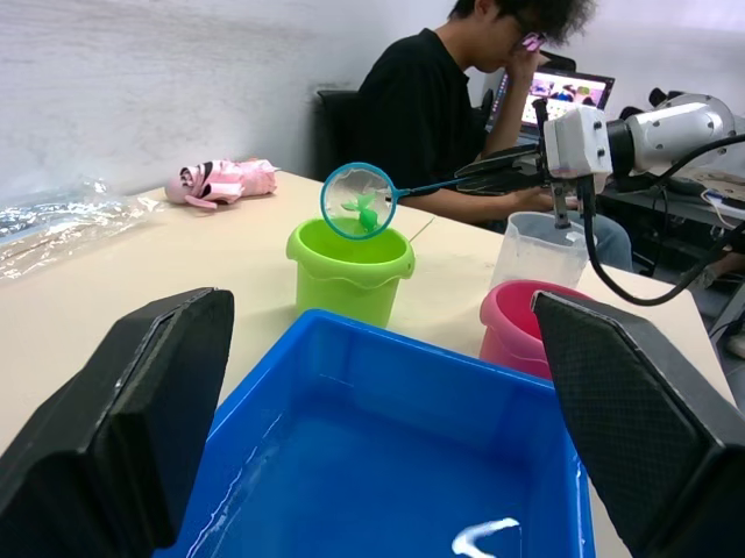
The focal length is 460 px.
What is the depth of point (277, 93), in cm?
88.8
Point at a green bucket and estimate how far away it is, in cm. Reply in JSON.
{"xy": [347, 278], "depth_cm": 36.9}
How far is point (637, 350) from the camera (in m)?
0.068
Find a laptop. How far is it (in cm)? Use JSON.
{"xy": [550, 86], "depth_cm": 138.8}
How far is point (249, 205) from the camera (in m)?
0.720
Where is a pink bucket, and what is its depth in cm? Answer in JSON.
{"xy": [513, 343], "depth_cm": 33.1}
